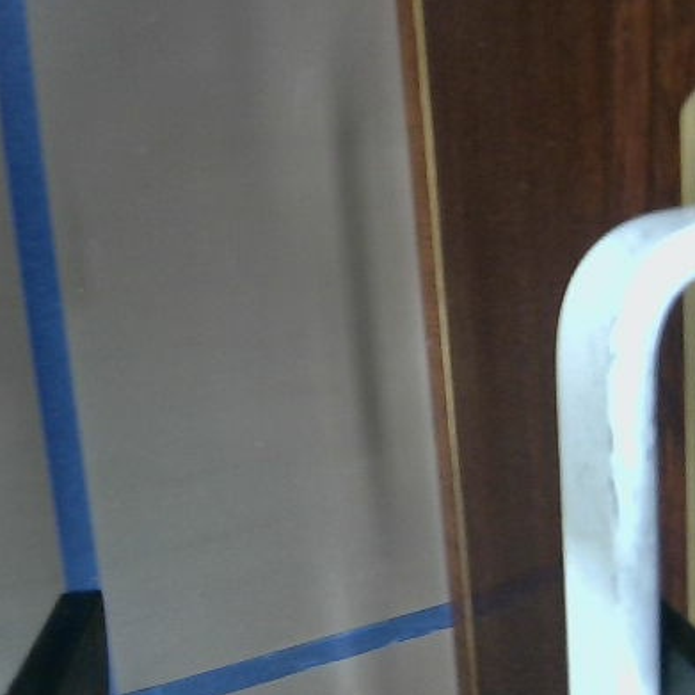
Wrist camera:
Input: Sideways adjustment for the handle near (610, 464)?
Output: 0.036 meters right
